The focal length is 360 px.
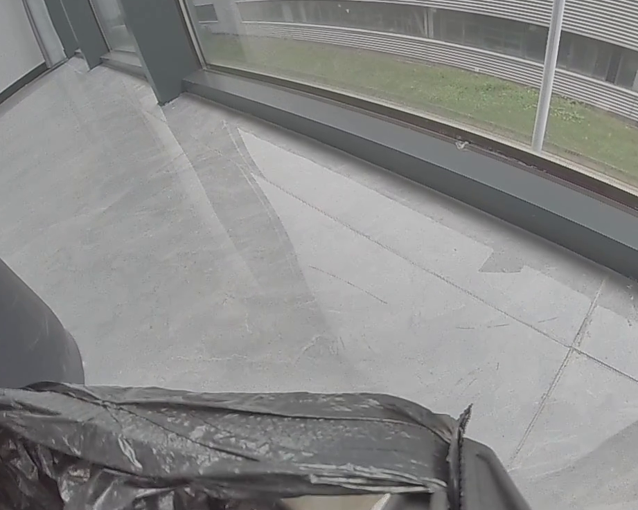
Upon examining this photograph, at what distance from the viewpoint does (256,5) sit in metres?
0.680

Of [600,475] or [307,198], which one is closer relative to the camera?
[600,475]

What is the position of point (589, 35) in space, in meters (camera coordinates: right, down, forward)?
(0.262, -0.240, 0.265)

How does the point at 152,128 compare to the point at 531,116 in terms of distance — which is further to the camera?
the point at 152,128

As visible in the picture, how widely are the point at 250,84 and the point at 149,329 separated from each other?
0.600 meters

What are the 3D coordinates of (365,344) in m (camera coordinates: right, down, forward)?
(0.045, 0.092, 0.366)

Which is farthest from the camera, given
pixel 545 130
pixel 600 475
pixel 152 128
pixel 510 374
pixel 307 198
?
pixel 152 128

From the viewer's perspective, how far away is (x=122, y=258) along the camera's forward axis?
587 mm

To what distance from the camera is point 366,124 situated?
1.869ft

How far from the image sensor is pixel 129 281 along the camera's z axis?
21.38 inches

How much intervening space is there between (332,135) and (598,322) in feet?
1.626

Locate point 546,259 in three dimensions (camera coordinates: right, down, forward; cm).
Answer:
(26.0, 0.5, 35.9)

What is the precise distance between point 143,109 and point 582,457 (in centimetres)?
128.7

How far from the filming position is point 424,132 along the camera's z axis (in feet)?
1.687

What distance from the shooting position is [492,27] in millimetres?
352

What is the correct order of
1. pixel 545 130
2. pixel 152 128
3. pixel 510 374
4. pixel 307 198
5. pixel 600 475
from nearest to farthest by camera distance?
pixel 600 475 < pixel 510 374 < pixel 545 130 < pixel 307 198 < pixel 152 128

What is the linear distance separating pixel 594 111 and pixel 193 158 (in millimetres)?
707

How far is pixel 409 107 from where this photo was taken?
541mm

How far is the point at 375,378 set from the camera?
0.339 m

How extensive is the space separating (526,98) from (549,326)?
0.285 m

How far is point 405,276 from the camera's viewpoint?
1.330 feet

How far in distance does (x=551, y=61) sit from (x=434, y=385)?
38.2 cm

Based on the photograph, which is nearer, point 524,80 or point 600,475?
point 600,475
